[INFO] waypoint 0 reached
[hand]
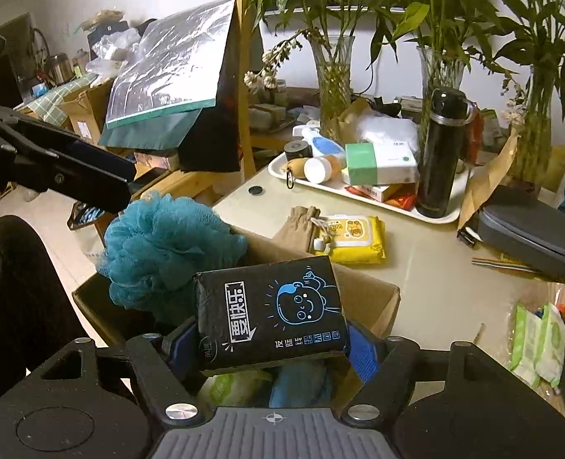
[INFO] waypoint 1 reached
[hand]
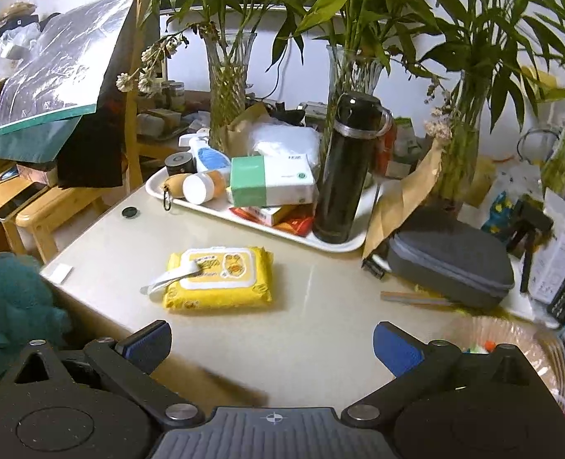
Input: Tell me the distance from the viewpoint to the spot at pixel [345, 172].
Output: 438 millimetres
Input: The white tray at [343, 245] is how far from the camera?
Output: 502 millimetres
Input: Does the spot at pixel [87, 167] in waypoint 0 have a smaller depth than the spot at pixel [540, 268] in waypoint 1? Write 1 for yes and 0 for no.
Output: 1
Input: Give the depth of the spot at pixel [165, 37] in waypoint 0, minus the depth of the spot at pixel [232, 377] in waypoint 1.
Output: 560 millimetres
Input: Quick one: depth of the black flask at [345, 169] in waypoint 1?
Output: 434 millimetres
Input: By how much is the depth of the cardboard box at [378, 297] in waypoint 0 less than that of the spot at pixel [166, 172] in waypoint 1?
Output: 380 millimetres
